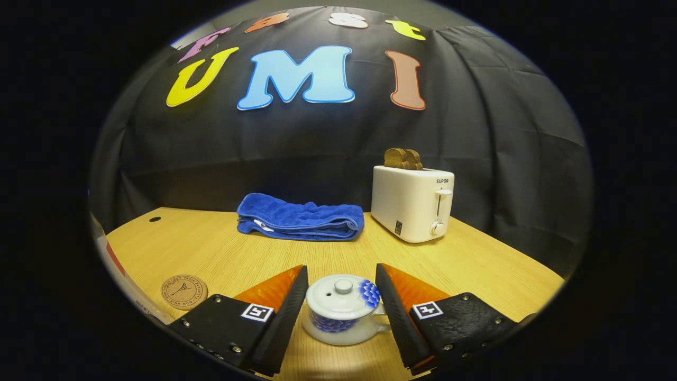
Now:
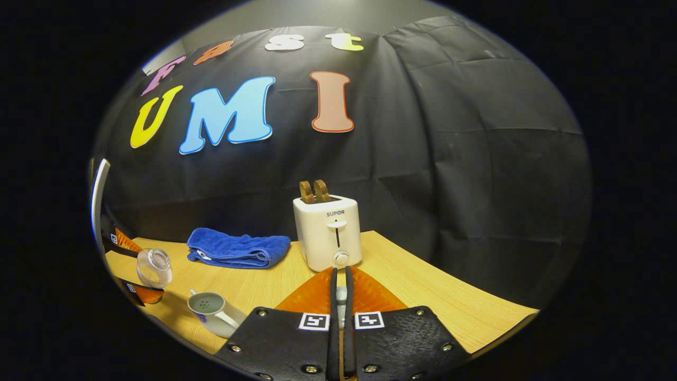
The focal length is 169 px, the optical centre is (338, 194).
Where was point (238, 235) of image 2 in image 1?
[300, 202]
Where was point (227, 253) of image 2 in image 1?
[296, 223]
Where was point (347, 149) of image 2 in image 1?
[418, 126]
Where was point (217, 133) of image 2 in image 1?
[289, 91]
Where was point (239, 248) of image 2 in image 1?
[310, 217]
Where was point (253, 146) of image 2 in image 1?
[330, 108]
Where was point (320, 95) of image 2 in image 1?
[396, 72]
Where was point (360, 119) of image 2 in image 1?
[430, 101]
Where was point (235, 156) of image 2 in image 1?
[309, 116]
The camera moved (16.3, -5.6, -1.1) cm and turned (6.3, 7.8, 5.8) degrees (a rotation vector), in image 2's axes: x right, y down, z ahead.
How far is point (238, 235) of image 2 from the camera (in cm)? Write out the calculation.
Same point in image 1: (300, 202)
Lens distortion: too large to triangulate
Depth by eye ≈ 48.4 cm
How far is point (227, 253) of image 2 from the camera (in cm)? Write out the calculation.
Same point in image 1: (296, 223)
Lens distortion: too large to triangulate
Depth by eye ≈ 35.6 cm
